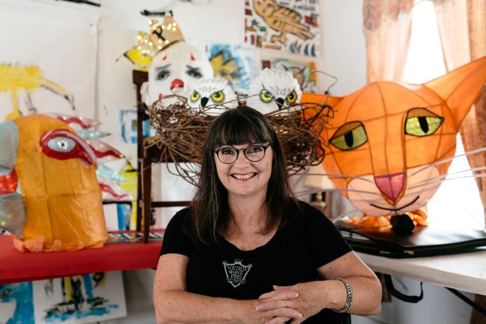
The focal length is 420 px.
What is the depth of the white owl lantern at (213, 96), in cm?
102.2
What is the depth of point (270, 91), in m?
1.027
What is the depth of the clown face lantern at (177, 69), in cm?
129.7
